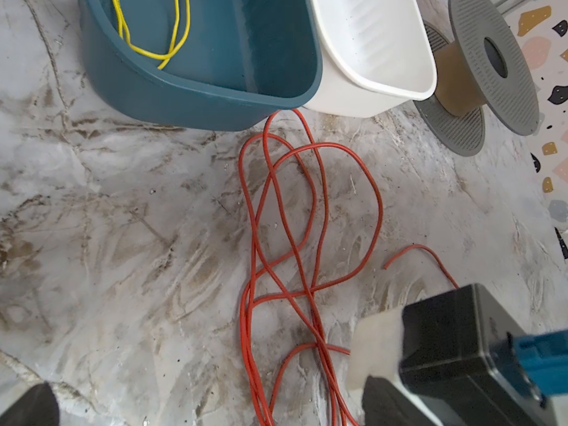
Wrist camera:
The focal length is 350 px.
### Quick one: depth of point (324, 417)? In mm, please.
269

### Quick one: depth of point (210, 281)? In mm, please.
232

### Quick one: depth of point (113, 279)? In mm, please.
189

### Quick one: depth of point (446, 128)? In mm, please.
516

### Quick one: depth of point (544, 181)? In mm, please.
757

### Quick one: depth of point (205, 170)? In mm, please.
250

